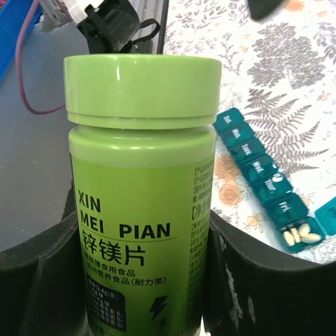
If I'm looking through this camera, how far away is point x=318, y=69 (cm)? 41.0cm
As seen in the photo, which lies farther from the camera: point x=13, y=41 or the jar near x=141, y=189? Point x=13, y=41
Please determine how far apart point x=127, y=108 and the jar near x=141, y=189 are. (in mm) 22mm
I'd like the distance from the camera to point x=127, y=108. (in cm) 6.9cm
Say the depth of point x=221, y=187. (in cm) 36.3cm
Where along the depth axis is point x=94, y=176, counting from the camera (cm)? 7.6cm
